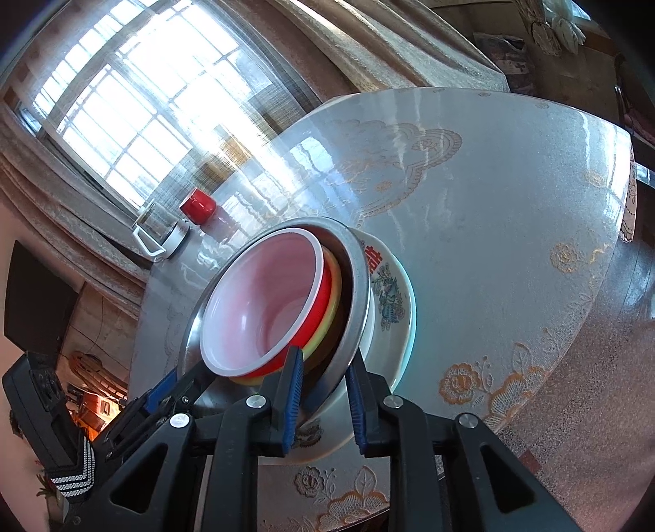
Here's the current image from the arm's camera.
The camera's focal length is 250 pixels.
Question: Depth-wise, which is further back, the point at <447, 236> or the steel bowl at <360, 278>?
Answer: The point at <447, 236>

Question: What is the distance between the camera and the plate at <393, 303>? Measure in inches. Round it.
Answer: About 6 inches

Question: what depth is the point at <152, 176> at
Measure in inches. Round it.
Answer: About 44 inches

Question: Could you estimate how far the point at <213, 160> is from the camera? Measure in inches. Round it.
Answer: About 39 inches

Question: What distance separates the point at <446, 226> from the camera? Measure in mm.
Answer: About 197 millimetres

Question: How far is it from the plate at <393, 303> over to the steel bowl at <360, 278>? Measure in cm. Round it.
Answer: About 3 centimetres

